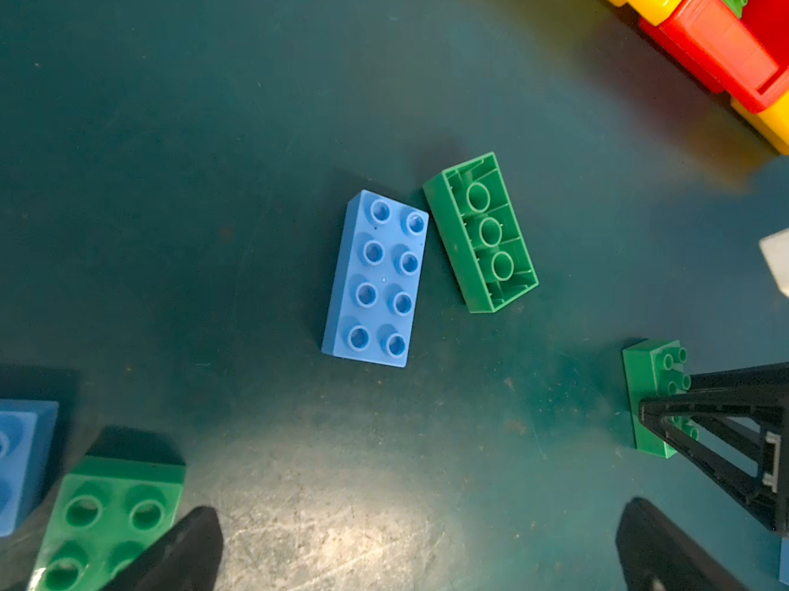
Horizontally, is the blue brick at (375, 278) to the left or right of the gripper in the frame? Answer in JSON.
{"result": "left"}
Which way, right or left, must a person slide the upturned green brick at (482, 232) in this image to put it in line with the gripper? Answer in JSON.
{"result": "left"}
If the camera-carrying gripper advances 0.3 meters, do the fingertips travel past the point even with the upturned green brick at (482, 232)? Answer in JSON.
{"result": true}
